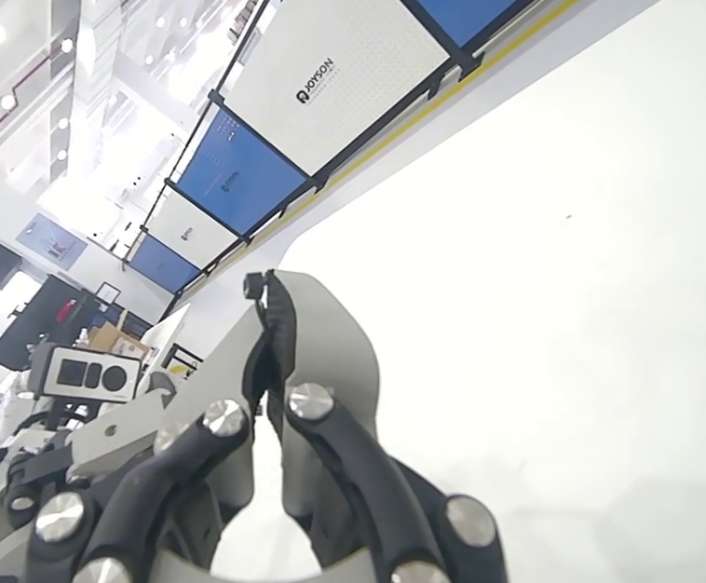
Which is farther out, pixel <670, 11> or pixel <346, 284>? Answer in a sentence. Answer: Of the two, pixel <670, 11> and pixel <346, 284>, the farther is pixel <346, 284>.
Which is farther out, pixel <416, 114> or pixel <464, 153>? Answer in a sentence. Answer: Of the two, pixel <416, 114> and pixel <464, 153>, the farther is pixel <416, 114>.
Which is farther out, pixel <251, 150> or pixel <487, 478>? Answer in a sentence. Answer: Of the two, pixel <251, 150> and pixel <487, 478>, the farther is pixel <251, 150>.
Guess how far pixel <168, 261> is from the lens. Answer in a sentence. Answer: Looking through the camera, pixel <168, 261> is about 5.063 m away.
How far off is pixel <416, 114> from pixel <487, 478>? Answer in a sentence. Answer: Taking depth into account, pixel <487, 478> and pixel <416, 114> are 2.685 m apart.
